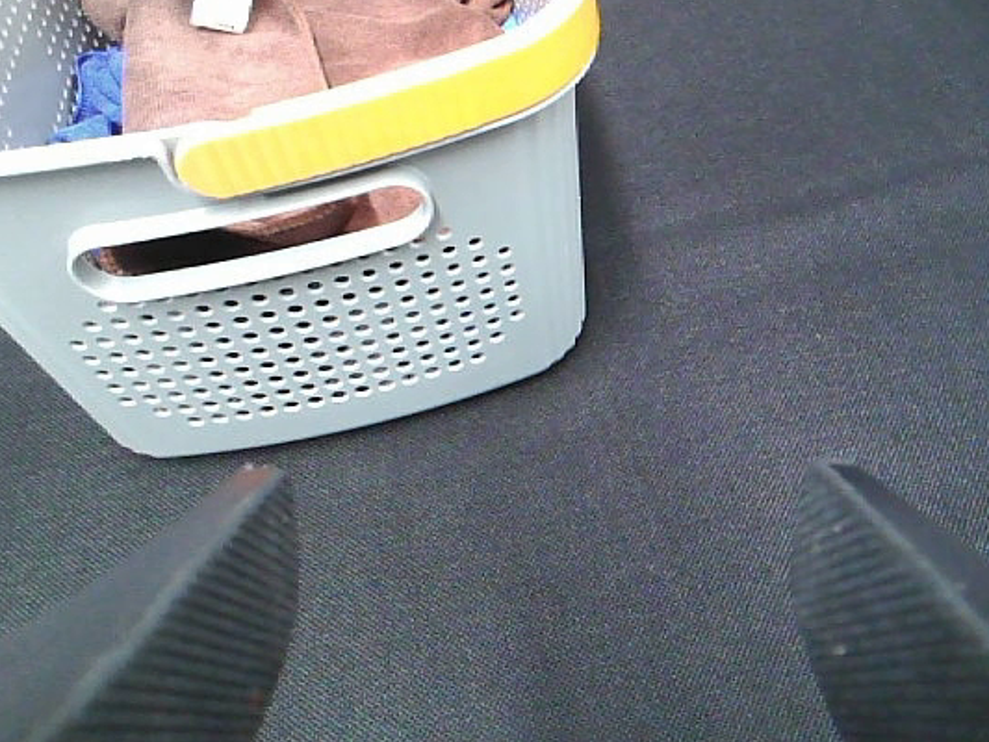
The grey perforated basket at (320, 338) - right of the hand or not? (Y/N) N
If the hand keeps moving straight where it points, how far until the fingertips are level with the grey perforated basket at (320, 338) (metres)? 0.231
